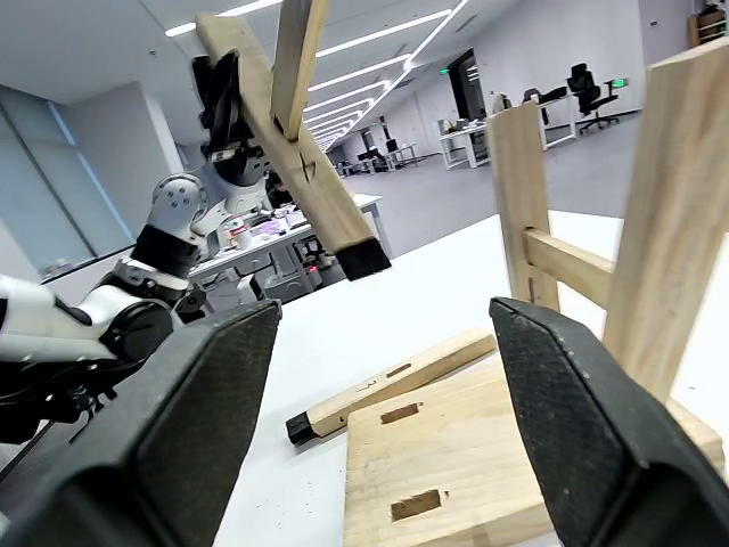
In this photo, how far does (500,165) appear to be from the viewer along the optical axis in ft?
0.815

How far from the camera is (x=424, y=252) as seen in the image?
82.0 cm

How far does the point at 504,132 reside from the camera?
23.6cm

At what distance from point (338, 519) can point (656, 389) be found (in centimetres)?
24.0

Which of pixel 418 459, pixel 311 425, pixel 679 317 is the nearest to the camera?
pixel 679 317

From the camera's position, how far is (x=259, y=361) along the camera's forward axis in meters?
0.088

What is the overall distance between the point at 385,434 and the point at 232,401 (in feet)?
0.826

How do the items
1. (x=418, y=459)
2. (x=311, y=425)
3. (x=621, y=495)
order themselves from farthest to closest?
(x=311, y=425)
(x=418, y=459)
(x=621, y=495)

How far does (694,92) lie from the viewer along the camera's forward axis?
106 millimetres

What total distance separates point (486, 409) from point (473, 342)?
10.7cm

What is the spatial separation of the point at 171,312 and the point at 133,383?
0.382 meters

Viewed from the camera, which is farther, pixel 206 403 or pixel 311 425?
pixel 311 425

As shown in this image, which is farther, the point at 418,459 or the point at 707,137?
the point at 418,459

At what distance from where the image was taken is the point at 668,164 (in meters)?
0.121

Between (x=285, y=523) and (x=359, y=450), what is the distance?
8.6cm

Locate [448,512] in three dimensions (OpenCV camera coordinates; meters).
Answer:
(0.044, 0.144, 0.223)

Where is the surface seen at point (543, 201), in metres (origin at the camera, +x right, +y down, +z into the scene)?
(0.122, -0.066, 0.259)

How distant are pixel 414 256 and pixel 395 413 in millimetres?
530

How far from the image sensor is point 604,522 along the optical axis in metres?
0.055

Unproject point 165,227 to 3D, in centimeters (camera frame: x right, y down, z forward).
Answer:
(-23.7, -6.9, 38.3)

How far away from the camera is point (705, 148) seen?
118 mm

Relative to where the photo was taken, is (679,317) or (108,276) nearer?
(679,317)

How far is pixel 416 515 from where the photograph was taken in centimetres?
22.8
